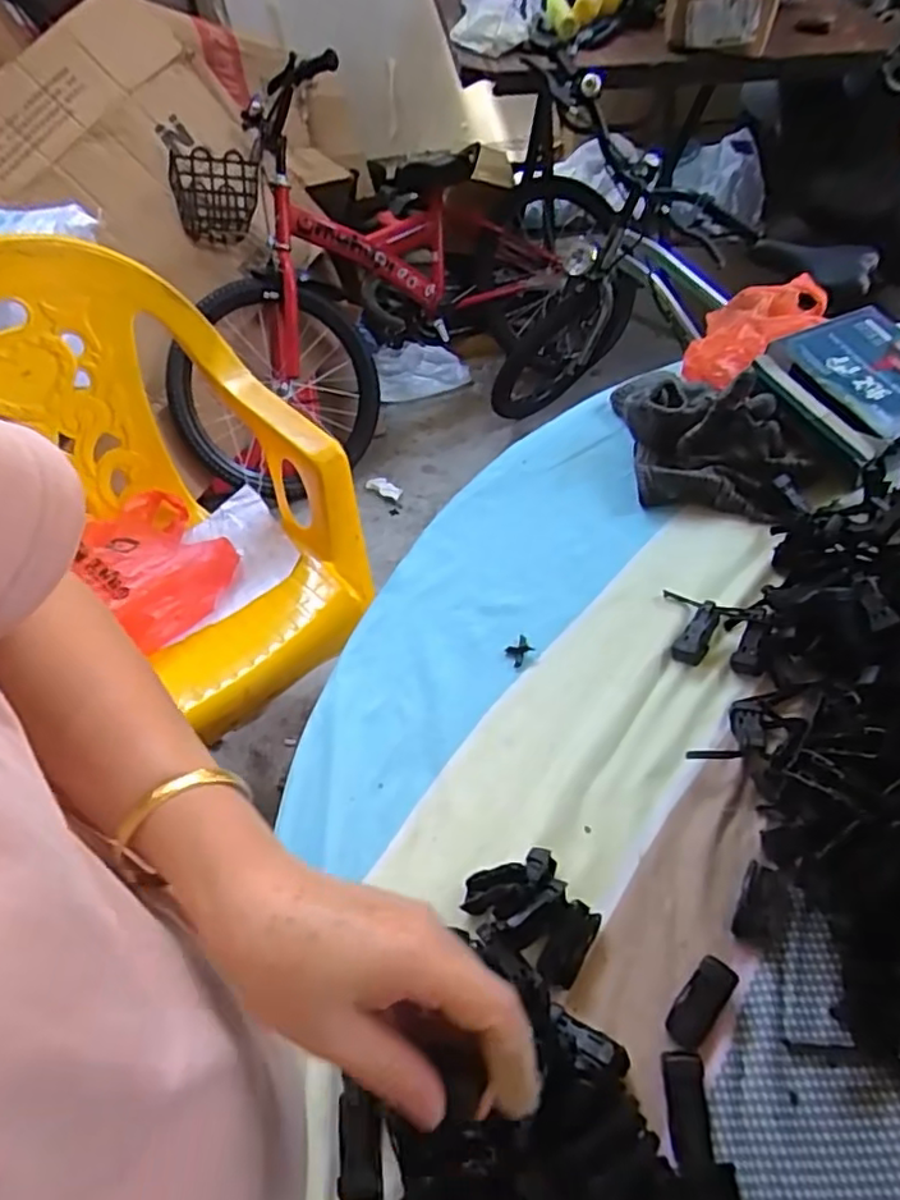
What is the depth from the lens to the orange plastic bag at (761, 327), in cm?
71.7
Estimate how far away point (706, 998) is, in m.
0.391
